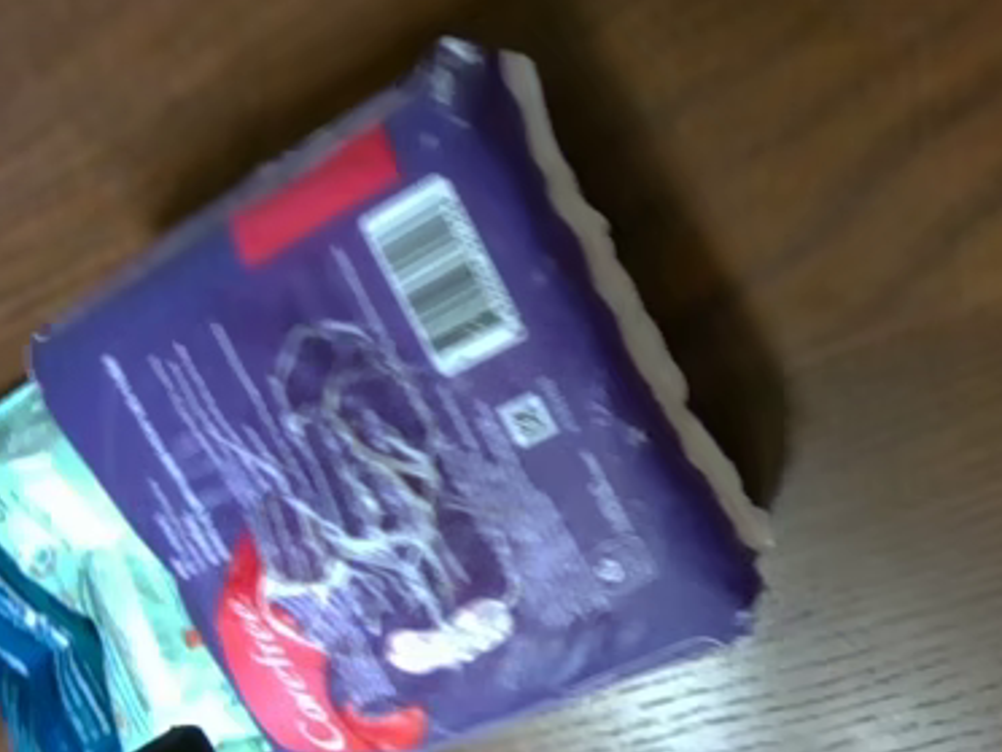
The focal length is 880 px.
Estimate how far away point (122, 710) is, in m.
0.252
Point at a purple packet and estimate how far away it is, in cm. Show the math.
Location: (397, 440)
Endpoints: (254, 173), (529, 710)
Size in the image = sqrt((529 - 254)**2 + (710 - 173)**2) = 603 px
Actual size ~ 12.4 cm
Distance from the camera = focal length * actual size / size in the image = 880 * 12.4 / 603 = 18.1 cm
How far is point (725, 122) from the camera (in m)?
0.195
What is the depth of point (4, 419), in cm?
24.0
